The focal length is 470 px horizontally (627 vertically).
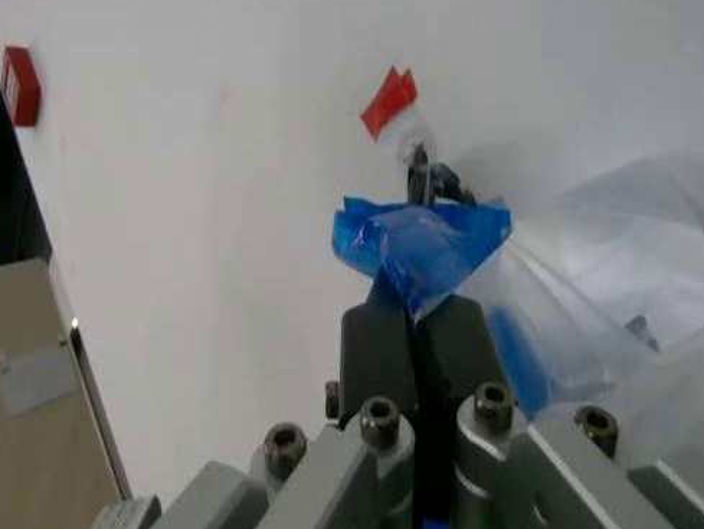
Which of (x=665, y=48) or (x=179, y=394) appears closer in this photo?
(x=665, y=48)

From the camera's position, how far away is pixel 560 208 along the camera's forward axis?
0.331m

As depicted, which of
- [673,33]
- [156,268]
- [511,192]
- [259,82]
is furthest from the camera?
[156,268]

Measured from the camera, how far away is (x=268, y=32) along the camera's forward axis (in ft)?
1.729

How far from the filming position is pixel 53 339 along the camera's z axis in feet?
7.279

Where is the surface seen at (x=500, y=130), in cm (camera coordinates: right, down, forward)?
(11.8, -8.0, 37.6)

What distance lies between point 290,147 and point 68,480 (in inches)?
80.35

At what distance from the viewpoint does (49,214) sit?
98.0cm

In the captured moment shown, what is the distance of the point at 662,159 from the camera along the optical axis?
0.309 metres

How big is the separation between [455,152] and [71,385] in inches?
91.15

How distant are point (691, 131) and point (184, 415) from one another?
68.6 centimetres

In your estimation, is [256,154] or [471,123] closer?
[471,123]

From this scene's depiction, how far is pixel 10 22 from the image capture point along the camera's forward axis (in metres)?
1.013

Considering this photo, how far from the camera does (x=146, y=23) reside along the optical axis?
0.674 metres

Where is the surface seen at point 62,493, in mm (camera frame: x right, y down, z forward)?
(-1241, 736, 1965)

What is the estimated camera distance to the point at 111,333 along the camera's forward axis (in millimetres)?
855

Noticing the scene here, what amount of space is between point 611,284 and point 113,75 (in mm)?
748

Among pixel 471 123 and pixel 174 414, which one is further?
pixel 174 414

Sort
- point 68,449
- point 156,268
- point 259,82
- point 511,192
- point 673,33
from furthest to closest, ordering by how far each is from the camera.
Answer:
point 68,449, point 156,268, point 259,82, point 511,192, point 673,33

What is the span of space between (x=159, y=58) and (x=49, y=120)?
42.2 cm

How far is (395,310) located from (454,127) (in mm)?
305

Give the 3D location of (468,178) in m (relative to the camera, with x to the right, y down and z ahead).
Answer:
(0.098, -0.054, 0.396)

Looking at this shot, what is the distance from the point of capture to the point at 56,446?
6.651 ft
